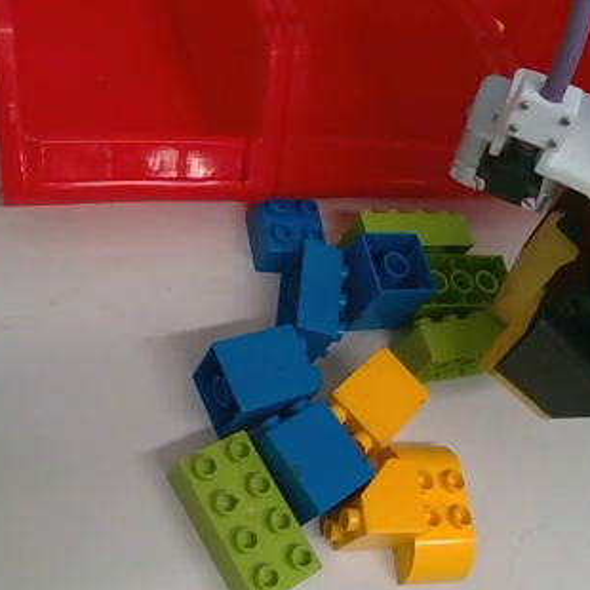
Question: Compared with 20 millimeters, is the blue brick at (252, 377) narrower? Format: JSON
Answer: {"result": false}

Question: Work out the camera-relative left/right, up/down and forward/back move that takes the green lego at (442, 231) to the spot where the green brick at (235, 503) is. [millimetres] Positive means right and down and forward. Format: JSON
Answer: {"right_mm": -96, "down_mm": 122, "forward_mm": -94}

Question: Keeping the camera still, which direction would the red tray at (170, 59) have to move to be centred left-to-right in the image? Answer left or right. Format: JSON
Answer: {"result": "right"}

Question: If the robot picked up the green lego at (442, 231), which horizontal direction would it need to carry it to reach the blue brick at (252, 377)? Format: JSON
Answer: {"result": "left"}

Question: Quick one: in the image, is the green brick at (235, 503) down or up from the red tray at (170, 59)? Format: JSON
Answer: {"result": "down"}

